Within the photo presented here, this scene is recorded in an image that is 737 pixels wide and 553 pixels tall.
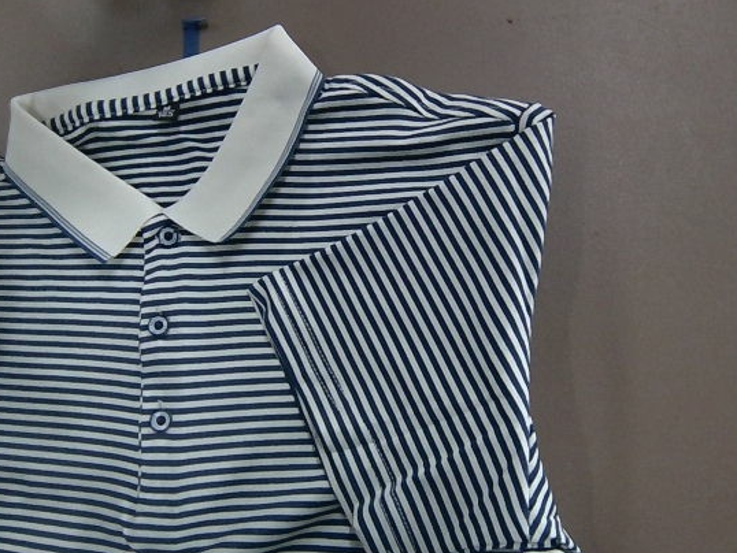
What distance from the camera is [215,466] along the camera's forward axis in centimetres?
32.1

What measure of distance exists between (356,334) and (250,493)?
3.73 inches

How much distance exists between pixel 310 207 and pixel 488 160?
9.8 cm

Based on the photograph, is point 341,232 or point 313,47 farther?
point 313,47

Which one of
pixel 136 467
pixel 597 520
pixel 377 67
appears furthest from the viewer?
pixel 377 67

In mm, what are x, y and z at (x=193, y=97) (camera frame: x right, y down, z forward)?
(-100, -102, 365)

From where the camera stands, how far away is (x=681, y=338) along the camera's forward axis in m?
0.299

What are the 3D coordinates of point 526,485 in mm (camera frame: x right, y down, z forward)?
(71, 94, 283)

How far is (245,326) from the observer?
338 mm

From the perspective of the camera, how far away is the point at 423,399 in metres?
0.308

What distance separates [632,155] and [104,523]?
1.077 ft

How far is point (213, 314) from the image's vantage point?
34.2cm

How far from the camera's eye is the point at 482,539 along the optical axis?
11.32 inches

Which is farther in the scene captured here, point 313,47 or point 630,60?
point 313,47

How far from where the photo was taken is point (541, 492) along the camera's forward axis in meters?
0.286

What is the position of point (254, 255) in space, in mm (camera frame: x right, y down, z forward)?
(-62, -12, 346)

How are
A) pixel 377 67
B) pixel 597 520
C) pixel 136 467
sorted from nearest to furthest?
pixel 597 520
pixel 136 467
pixel 377 67

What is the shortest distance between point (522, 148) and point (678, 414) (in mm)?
147

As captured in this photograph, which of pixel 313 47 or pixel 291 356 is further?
pixel 313 47

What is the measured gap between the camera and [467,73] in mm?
347

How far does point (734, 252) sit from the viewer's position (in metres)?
0.302

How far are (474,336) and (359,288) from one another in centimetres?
6.5
